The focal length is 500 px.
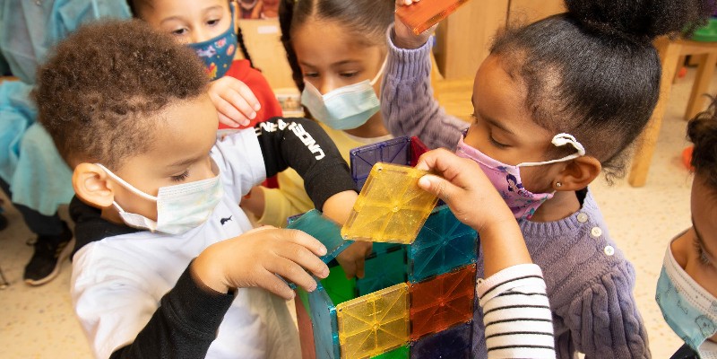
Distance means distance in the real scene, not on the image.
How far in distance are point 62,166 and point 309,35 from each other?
1093 millimetres

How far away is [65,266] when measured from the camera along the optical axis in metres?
2.00

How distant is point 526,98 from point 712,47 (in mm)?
1773

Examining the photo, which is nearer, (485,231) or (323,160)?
(485,231)

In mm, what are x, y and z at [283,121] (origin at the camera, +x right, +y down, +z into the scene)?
(-151, -117, 1017)

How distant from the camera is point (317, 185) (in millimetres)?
908

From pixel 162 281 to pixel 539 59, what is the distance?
0.69 metres

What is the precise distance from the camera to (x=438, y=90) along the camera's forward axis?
157cm

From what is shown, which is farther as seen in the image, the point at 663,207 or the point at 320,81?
the point at 663,207

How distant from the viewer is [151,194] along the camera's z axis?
2.64 feet

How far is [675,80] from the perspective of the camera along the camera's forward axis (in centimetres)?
292

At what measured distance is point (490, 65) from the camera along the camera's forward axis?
779 mm

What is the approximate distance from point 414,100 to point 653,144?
156 centimetres

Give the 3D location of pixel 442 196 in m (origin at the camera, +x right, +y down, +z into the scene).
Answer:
(0.11, 0.02, 0.64)

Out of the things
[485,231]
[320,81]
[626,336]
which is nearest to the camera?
[485,231]

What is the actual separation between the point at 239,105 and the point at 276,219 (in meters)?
0.37

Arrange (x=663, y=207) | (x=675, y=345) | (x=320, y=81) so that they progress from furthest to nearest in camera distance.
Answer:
(x=663, y=207), (x=675, y=345), (x=320, y=81)

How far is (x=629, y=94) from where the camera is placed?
0.72 metres

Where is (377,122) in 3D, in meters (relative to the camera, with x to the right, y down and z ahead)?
(0.05, -0.15, 1.35)

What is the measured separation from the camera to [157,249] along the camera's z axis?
859 millimetres

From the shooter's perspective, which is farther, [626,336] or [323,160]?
[323,160]

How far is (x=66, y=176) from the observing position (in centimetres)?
175

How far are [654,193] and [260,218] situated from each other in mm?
1707
